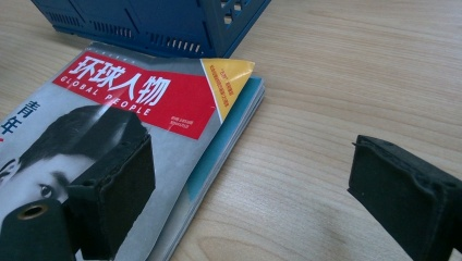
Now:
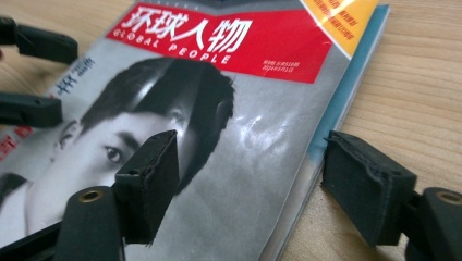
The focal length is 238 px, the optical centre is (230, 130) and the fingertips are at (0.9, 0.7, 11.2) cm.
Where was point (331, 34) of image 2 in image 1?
[217, 100]
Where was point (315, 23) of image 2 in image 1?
[210, 89]
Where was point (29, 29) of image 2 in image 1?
out of view
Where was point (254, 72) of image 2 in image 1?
[163, 125]
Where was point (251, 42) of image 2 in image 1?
[166, 99]
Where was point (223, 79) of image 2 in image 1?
[142, 130]
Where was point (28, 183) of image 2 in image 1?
out of view
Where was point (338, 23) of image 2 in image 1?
[223, 91]
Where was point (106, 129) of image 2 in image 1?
[42, 169]
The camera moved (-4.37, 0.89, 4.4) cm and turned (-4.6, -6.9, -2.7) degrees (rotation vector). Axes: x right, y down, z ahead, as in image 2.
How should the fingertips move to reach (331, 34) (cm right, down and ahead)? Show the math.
In image 1: (217, 100)
Lens distortion: small
Without the rotation = (217, 100) rotated by (4.6, 6.9, 2.7) degrees = (248, 80)
Shift in x = 248 - 331 = -83 px
Pixels from centre = 248 - 230 = 18 px
Depth = (focal length * move right - pixels from centre * move ahead) / shift = (238 * (-4.37) - 18 * 4.4) / (-83) = (-1040.06 - 79.2) / (-83) = -1119.26 / (-83) = 13.5 cm
Right of the camera = (x - centre x) * depth / focal length = (331 - 230) * 13.5 / 238 = 5.7 cm
Down from the camera = (y - centre y) * depth / focal length = (34 - 130) * 13.5 / 238 = -5.4 cm
From the fingertips = (right, down, depth) - fingertips = (5.7, -5.4, 13.5) - (0.9, 0.7, 11.2) = (4.8, -6.1, 2.3) cm
Between the fingers? no
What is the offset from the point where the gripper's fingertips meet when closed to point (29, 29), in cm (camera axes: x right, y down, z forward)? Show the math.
In image 1: out of view, so can't triangulate
Depth by eye ≈ 18.5 cm
Right of the camera ≈ -15.8 cm
Down from the camera ≈ -7.9 cm
From the fingertips = (right, down, depth) - fingertips = (-15.8, -7.9, 18.5) - (0.9, 0.7, 11.2) = (-16.7, -8.6, 7.3) cm
Between the fingers? no
